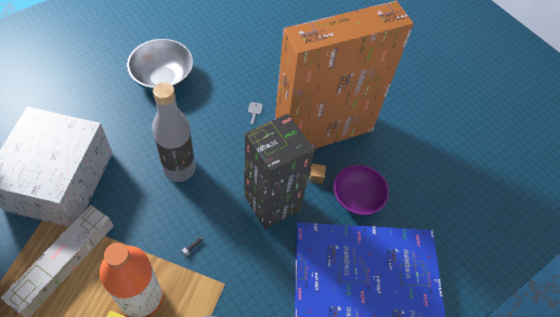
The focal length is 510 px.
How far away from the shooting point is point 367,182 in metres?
0.951

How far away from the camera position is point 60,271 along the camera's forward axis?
0.800 metres

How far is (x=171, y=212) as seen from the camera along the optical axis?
901 mm

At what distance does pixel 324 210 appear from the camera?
92.3 centimetres

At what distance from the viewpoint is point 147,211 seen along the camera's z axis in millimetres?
899

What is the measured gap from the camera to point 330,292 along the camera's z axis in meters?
0.816

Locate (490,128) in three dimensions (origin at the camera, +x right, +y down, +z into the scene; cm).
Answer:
(42.6, -6.2, 104.3)

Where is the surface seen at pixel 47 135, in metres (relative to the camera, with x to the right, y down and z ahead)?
(-0.391, -0.038, 0.850)

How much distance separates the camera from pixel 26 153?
830 millimetres

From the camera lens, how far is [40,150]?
834mm

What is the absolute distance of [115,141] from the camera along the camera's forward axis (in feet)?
3.180
